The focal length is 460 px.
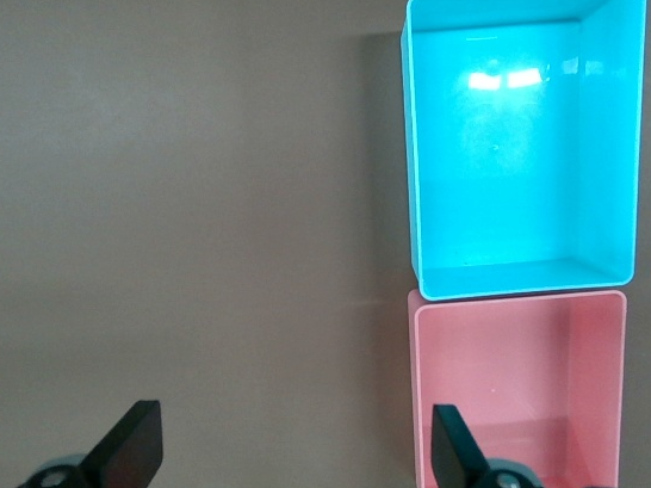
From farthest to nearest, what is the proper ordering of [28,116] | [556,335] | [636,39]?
[556,335] → [28,116] → [636,39]

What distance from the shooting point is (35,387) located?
63.9cm

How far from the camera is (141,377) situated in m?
0.64

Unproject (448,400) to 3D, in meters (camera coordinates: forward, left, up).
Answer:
(0.642, -0.173, -0.219)

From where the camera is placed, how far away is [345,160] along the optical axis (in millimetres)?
582

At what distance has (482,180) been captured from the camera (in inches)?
23.18

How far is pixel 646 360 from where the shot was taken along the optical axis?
0.63m

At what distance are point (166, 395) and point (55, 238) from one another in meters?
0.26

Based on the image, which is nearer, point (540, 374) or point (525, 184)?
point (525, 184)

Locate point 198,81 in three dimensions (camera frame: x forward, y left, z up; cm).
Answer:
(56.6, 15.5, 19.9)

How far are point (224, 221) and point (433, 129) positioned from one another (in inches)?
11.39

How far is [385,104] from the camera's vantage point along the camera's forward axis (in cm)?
56.9

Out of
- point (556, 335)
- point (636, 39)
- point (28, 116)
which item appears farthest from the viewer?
point (556, 335)

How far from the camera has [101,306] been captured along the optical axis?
618 mm

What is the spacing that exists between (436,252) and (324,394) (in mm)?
249

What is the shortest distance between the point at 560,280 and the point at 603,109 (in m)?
0.21

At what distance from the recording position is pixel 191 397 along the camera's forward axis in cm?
64.1

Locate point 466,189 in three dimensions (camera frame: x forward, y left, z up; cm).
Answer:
(59.1, -18.2, 7.1)

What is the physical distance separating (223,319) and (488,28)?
0.50 meters

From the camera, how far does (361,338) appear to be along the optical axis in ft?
2.05

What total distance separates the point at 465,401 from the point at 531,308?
159mm

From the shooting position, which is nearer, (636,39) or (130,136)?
(636,39)
